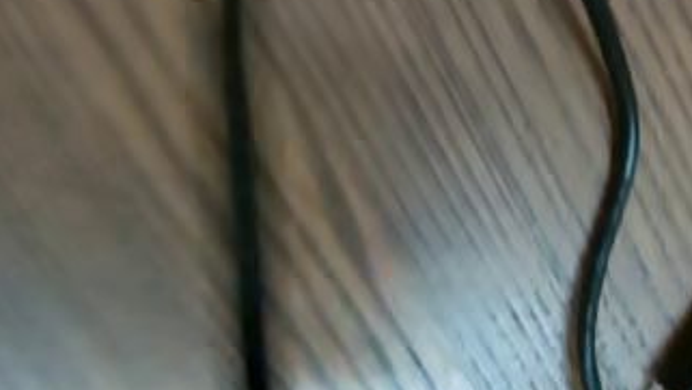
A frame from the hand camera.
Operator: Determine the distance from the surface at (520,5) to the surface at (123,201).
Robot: About 9.9 cm
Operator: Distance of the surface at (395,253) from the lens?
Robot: About 16.4 cm
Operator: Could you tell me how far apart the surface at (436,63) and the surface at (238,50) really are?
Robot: About 4.4 cm
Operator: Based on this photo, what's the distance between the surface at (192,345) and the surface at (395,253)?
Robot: About 5.1 cm
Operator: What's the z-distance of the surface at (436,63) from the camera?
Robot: About 16.1 cm
